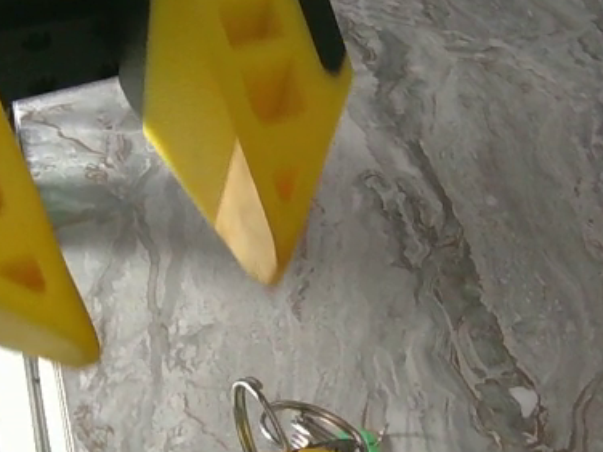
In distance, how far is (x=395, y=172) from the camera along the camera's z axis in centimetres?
54.7

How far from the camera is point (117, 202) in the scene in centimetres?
49.8

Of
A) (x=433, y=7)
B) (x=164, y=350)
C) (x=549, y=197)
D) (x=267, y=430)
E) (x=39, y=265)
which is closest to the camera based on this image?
(x=39, y=265)

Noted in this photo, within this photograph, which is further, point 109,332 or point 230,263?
point 230,263

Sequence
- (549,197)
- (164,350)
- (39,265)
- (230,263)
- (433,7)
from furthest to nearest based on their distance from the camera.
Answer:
(433,7)
(549,197)
(230,263)
(164,350)
(39,265)

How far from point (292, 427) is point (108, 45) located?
0.993ft

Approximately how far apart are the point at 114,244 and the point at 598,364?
365mm

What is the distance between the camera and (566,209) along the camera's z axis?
1.765ft

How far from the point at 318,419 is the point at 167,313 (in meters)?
0.129

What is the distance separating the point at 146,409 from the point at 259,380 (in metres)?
0.075

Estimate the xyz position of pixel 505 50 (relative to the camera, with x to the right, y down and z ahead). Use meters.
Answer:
(0.216, -0.186, 0.674)

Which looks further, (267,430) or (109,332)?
(109,332)

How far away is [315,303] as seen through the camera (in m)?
0.456

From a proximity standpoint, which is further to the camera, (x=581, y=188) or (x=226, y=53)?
(x=581, y=188)

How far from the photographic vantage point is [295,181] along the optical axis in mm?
106

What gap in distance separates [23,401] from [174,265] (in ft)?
0.456

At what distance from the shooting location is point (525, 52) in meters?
0.676

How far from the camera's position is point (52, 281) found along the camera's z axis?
0.284 ft

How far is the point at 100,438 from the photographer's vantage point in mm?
380

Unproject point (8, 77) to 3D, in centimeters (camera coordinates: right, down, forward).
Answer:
(-6.6, -3.3, 14.0)

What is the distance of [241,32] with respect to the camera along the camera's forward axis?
0.111 m

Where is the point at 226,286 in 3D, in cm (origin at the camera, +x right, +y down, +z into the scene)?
(-5.5, 4.4, 45.9)

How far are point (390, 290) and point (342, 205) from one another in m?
0.087
